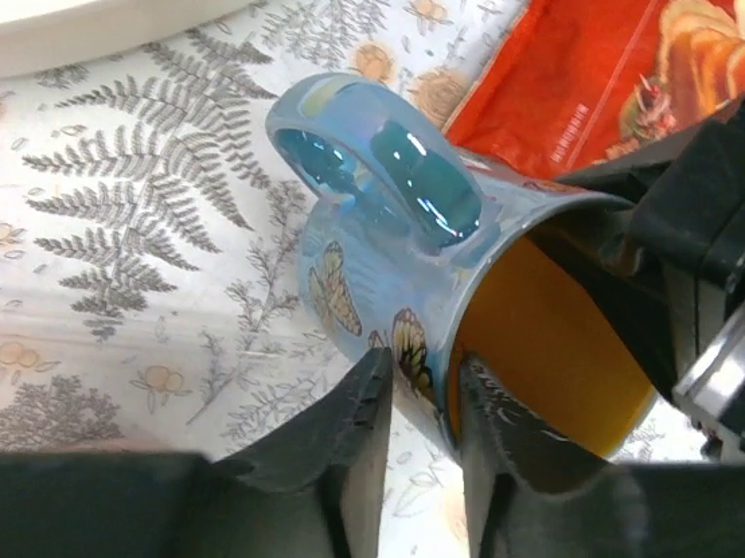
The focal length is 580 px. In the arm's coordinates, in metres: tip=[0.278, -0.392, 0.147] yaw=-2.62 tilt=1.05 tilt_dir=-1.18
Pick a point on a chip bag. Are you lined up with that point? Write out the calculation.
Chip bag: pixel (631, 53)
Where the gripper would land if lowered vertically: (421, 361)
Offset right in the image: about 0.132 m
Offset up in the image: about 0.164 m
Image right, in the arm's axes = (cos(yaw), sin(yaw)) = (cos(-2.62), sin(-2.62)) = (-0.867, -0.498)
Image up, in the arm's axes = (-sin(yaw), cos(yaw)) = (0.498, -0.867)
Move = offset right * image right + offset up * image up = 0.132 * (-0.867, -0.498) + 0.164 * (0.498, -0.867) = (-0.033, -0.208) m
Target = tip + move = (0.278, -0.392) + (-0.033, -0.208) = (0.245, -0.600) m
Distance to move = sqrt((-0.033)^2 + (-0.208)^2) = 0.211 m
Lined up (within 0.02 m)? 0.211 >= 0.02, so no
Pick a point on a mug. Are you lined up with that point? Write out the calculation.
Mug: pixel (433, 283)
Where the gripper would land if lowered vertically: (421, 361)
Offset right in the image: about 0.001 m
Offset up in the image: about 0.018 m
Image right, in the arm's axes = (cos(yaw), sin(yaw)) = (cos(-2.62), sin(-2.62)) = (-0.867, -0.498)
Image up, in the arm's axes = (-sin(yaw), cos(yaw)) = (0.498, -0.867)
Move = offset right * image right + offset up * image up = 0.001 * (-0.867, -0.498) + 0.018 * (0.498, -0.867) = (0.008, -0.016) m
Target = tip + move = (0.278, -0.392) + (0.008, -0.016) = (0.286, -0.408) m
Distance to move = sqrt(0.008^2 + (-0.016)^2) = 0.018 m
Lined up (within 0.02 m)? 0.018 < 0.02, so yes
